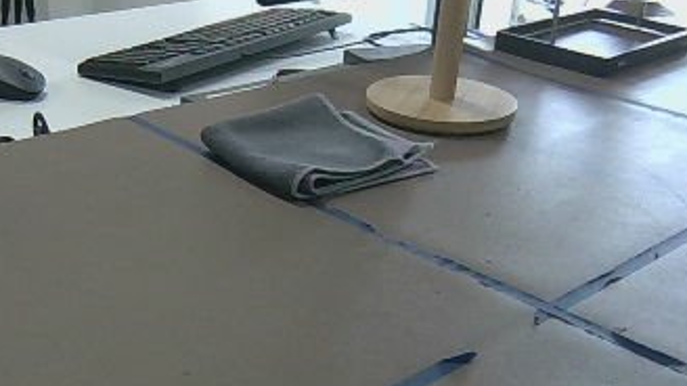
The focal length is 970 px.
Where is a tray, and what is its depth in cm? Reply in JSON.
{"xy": [597, 43], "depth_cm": 102.1}
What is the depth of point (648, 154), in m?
0.760
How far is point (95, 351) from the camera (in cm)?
47.3
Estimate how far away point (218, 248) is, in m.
0.579
